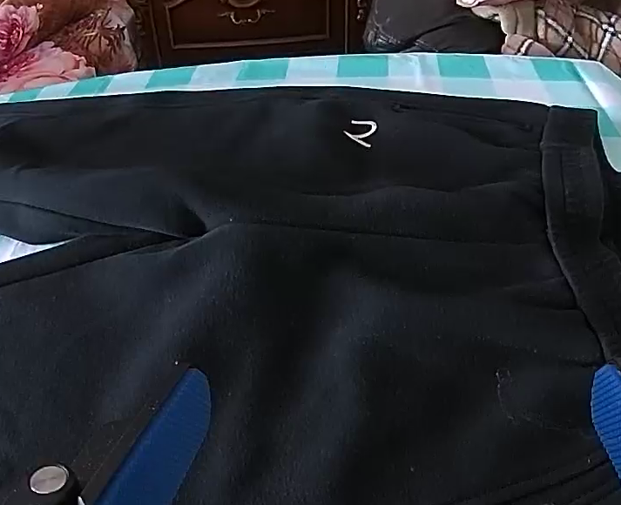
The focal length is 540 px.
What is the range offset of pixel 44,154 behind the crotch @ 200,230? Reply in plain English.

11.5cm behind.

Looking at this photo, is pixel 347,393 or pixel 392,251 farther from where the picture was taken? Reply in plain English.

The farther one is pixel 392,251.

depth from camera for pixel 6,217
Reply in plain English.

Depth: 41.4cm.

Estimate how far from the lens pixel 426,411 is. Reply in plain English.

Somewhere near 25.3cm.

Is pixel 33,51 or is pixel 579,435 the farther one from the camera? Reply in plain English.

Farther: pixel 33,51

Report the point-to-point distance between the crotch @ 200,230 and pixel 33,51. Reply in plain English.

Looks like 96.7cm.

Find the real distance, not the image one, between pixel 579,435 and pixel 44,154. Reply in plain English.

The distance is about 49.8cm.

